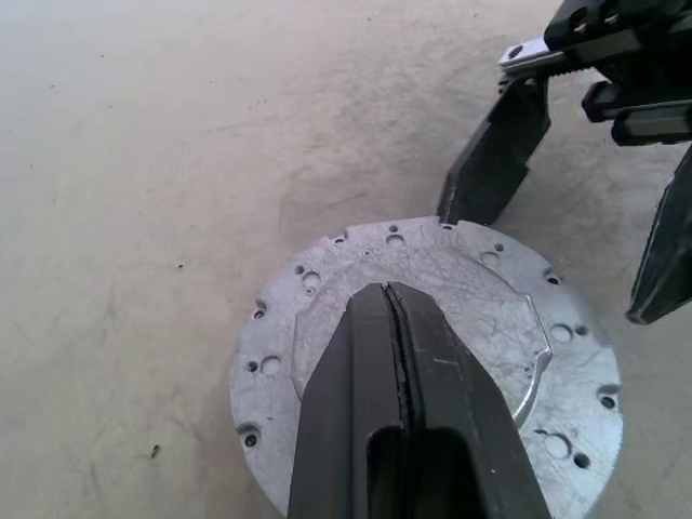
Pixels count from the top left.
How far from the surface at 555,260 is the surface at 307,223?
around 0.104m

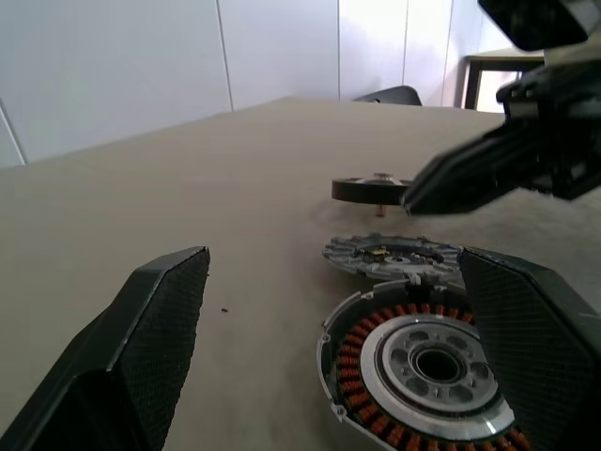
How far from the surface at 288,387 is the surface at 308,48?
around 0.892m

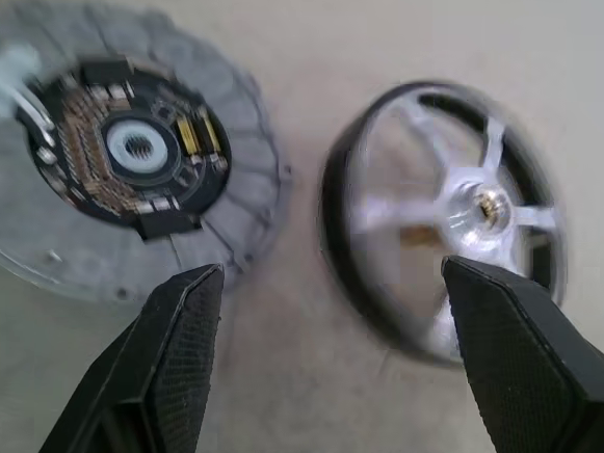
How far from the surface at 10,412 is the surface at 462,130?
around 0.165m

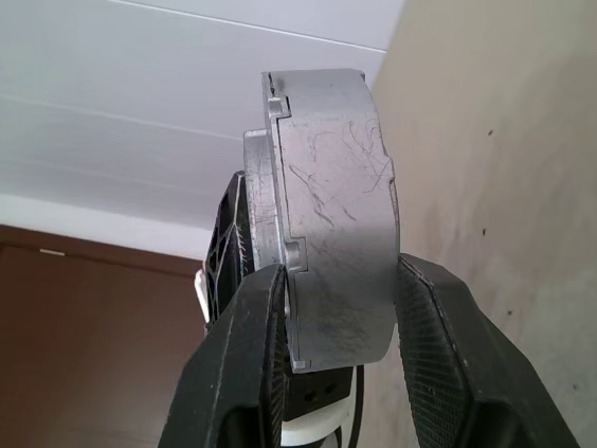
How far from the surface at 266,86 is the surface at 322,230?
around 0.042m

